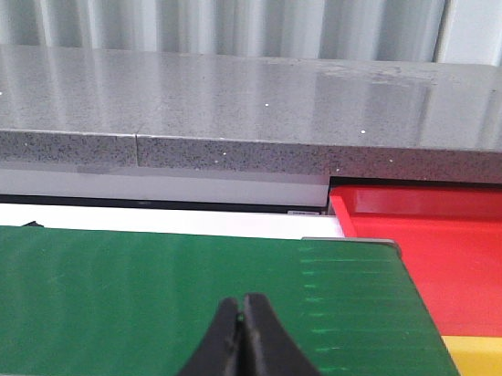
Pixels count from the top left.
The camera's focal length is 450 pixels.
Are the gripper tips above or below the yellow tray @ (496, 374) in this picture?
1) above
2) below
1
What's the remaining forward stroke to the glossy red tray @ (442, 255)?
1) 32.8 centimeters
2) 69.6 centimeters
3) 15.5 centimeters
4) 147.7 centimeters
1
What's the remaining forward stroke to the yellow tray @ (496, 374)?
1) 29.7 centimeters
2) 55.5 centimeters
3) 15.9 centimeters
3
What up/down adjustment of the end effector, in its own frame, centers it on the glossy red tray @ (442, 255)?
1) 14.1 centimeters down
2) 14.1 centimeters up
1
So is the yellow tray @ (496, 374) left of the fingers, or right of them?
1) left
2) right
2
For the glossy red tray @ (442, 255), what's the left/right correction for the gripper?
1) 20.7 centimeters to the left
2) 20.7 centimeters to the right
2
